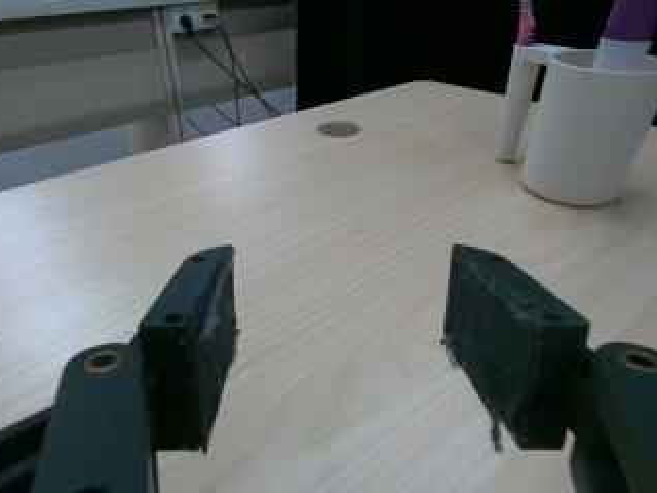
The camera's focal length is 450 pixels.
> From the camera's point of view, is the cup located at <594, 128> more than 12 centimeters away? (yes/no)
Yes.
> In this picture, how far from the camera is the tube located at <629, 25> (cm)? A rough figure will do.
About 30 centimeters from the camera.
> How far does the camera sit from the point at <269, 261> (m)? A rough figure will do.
About 0.28 meters from the camera.
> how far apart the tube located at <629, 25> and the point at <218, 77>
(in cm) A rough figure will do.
About 154 centimeters.
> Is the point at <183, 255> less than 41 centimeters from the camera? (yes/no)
Yes.
